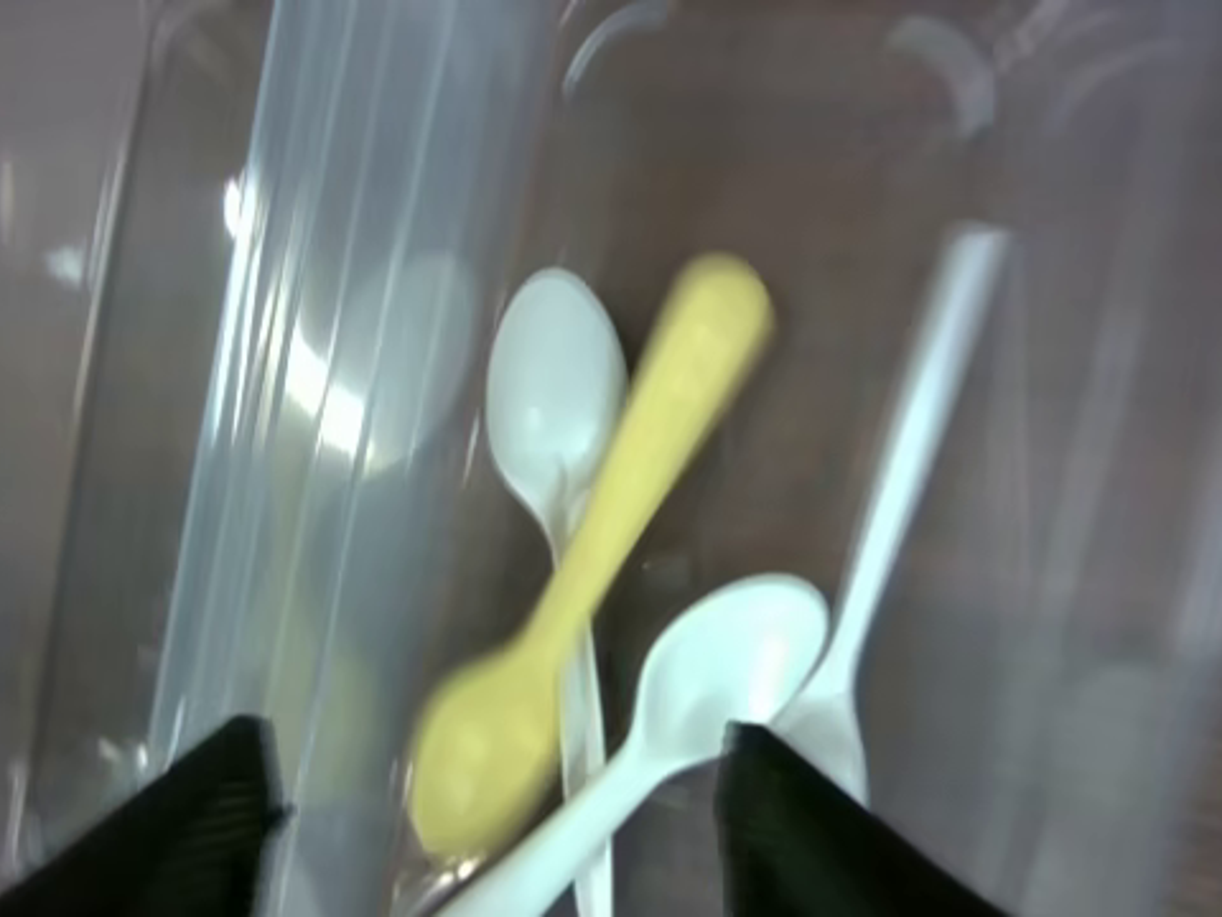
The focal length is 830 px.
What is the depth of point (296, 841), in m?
0.236
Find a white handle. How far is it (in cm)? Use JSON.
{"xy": [523, 882], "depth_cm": 20.4}
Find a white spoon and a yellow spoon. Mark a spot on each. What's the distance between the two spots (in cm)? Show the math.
White spoon: pixel (734, 658), depth ≈ 18.7 cm
Yellow spoon: pixel (484, 739), depth ≈ 20.4 cm
Difference across the image ≈ 6.2 cm
Depth difference = 20.4 - 18.7 = 1.7 cm
Distance = √(difference across the image² + depth difference²) = √(6.2² + 1.7²) = 6.4 cm
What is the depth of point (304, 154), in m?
0.229
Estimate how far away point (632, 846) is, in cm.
21.1
